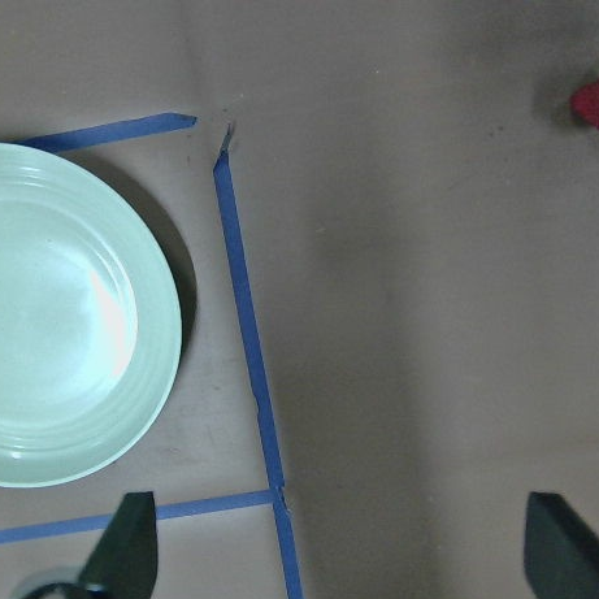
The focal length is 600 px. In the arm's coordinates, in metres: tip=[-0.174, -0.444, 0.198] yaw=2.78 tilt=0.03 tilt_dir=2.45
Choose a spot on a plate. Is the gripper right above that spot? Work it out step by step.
Plate: at (16, 313)
Where the gripper would land: (291, 366)
Offset right in the picture ≈ -0.164 m
Offset up in the picture ≈ 0.036 m
Picture right, in the arm's axes = (cos(yaw), sin(yaw)) = (cos(2.78), sin(2.78)) = (-0.935, 0.354)
Picture up, in the arm's axes = (-sin(yaw), cos(yaw)) = (-0.354, -0.935)
Move = offset right × picture right + offset up × picture up = -0.164 × (-0.935, 0.354) + 0.036 × (-0.354, -0.935) = (0.141, -0.092) m
Target = tip + move = (-0.174, -0.444) + (0.141, -0.092) = (-0.033, -0.536) m
Length of the move = √(0.141² + (-0.092)²) = 0.168 m
Lined up (within 0.02 m)? 0.168 ≥ 0.02, so no
